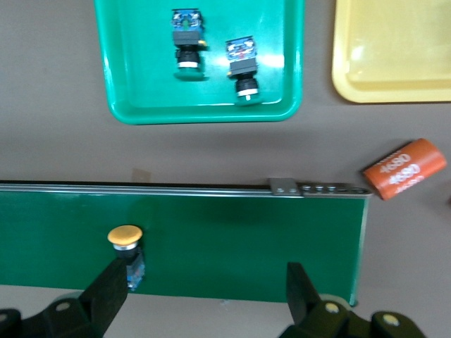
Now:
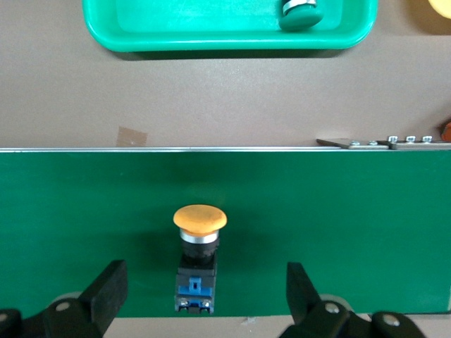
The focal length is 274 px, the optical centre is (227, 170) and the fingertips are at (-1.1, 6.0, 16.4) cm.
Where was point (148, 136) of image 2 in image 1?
[152, 174]
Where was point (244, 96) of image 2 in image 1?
[215, 149]
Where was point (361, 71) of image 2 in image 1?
[298, 131]
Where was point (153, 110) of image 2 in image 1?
[155, 158]
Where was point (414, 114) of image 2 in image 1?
[341, 161]
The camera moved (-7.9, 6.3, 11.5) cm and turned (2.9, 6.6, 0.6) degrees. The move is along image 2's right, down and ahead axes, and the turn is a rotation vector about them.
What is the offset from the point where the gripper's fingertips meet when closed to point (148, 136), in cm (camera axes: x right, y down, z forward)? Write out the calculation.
Match in image 1: (152, 174)
Lens distortion: small
Without the rotation = (152, 174) rotated by (-2.9, -6.6, -0.6) degrees = (117, 189)
Disparity in y = 189 - 136 = 53 px
Pixels from centre = 189 - 170 = 19 px
Depth = (focal length * move down - pixels from centre * move ahead) / disparity = (274 * 6.3 - 19 * 11.5) / 53 = (1726.2 - 218.5) / 53 = 1507.7 / 53 = 28.4 cm
Right of the camera = (x - centre x) * depth / focal length = (148 - 227) * 28.4 / 274 = -8.2 cm
Down from the camera = (y - centre y) * depth / focal length = (136 - 170) * 28.4 / 274 = -3.5 cm
From the fingertips = (right, down, depth) - fingertips = (-8.2, -3.5, 28.4) - (-1.1, 6.0, 16.4) = (-7.1, -9.5, 12.0) cm
Is that point where the fingertips would close? no
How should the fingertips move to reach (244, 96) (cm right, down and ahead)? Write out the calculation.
Match in image 1: (215, 149)
Lens distortion: small
Without the rotation = (215, 149) rotated by (-2.9, -6.6, -0.6) degrees = (183, 163)
Disparity in y = 163 - 96 = 67 px
Pixels from centre = 163 - 170 = -7 px
Depth = (focal length * move down - pixels from centre * move ahead) / disparity = (274 * 6.3 - (-7) * 11.5) / 67 = (1726.2 - (-80.5)) / 67 = 1806.7 / 67 = 27.0 cm
Right of the camera = (x - centre x) * depth / focal length = (244 - 227) * 27.0 / 274 = 1.7 cm
Down from the camera = (y - centre y) * depth / focal length = (96 - 170) * 27.0 / 274 = -7.3 cm
From the fingertips = (right, down, depth) - fingertips = (1.7, -7.3, 27.0) - (-1.1, 6.0, 16.4) = (2.8, -13.3, 10.6) cm
Is that point where the fingertips would close? no
